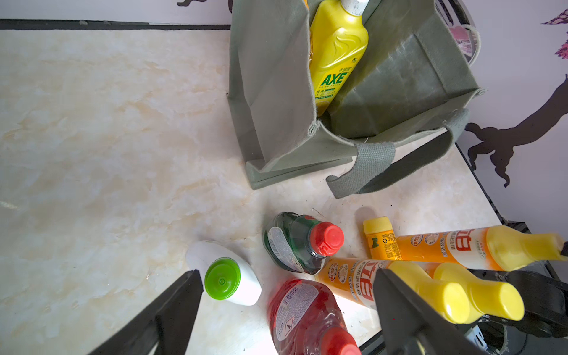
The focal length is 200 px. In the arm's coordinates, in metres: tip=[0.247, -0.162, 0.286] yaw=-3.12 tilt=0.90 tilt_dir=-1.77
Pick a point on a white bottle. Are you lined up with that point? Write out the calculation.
White bottle: pixel (227, 276)
Going straight down, the gripper lands at: (254, 271)
Offset right in the image ≈ -0.027 m
Offset up in the image ≈ -0.002 m
Image right, in the arm's axes = (cos(yaw), sin(yaw)) = (cos(-3.12), sin(-3.12)) = (-1.000, -0.022)
Image up, in the arm's axes = (-sin(yaw), cos(yaw)) = (0.022, -1.000)
Move = offset right * image right + offset up * image up = -0.027 * (-1.000, -0.022) + (-0.002) * (0.022, -1.000) = (0.027, 0.003) m
New position = tip + move = (0.247, -0.162) + (0.027, 0.003) = (0.274, -0.159) m
Length of the move = sqrt(0.027^2 + 0.003^2) = 0.027 m
Lined up (within 0.02 m)? 0.027 >= 0.02, so no
